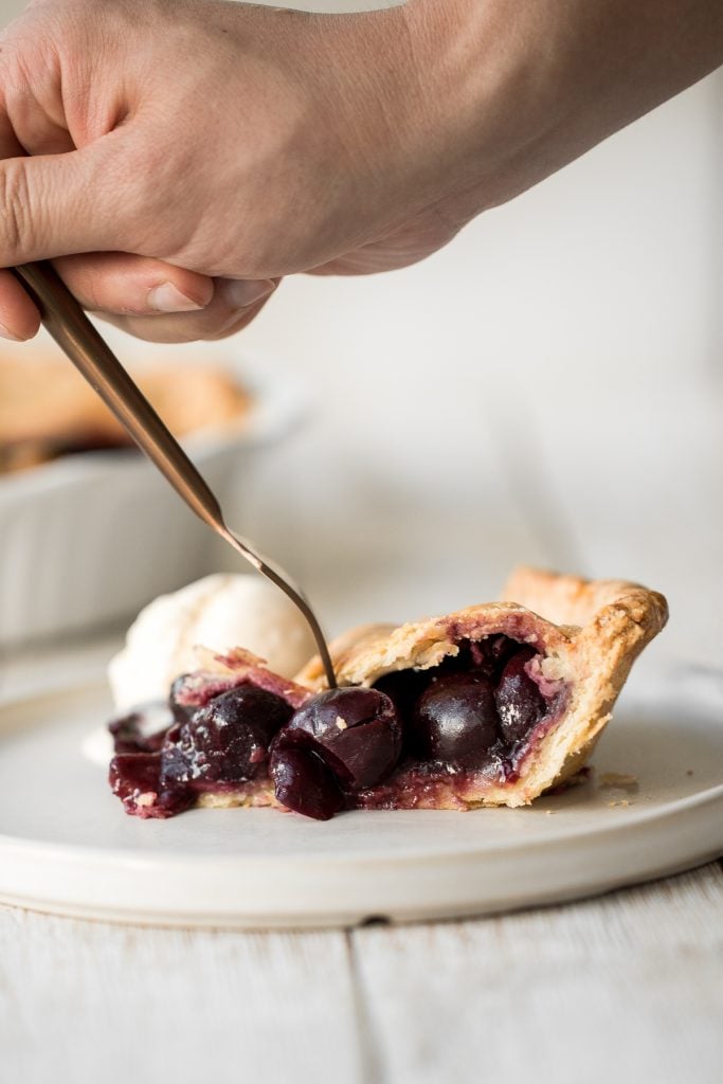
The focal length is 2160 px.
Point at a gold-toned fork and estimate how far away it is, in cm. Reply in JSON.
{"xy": [146, 425], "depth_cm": 42.2}
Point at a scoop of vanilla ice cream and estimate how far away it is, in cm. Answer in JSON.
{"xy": [213, 629], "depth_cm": 50.6}
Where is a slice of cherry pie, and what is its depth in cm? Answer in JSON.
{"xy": [401, 711], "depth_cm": 43.1}
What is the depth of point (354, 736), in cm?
41.9
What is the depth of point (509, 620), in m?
0.42
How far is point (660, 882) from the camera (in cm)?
39.3
